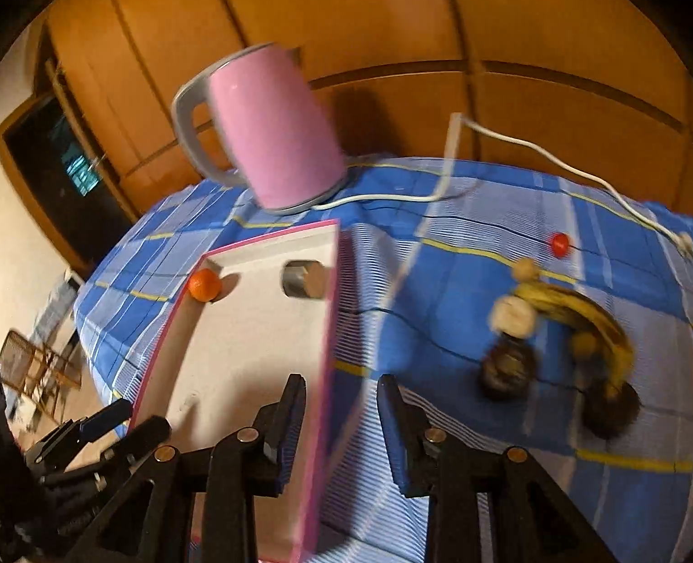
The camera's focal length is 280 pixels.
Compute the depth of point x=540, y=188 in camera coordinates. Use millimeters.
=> 292 mm.
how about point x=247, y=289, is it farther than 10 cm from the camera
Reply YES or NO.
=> YES.
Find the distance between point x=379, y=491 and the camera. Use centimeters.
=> 13.3 cm.
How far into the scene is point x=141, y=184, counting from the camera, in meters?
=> 0.964 m.
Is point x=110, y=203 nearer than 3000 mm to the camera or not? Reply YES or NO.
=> YES.
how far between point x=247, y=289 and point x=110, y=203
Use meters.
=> 2.056 m.
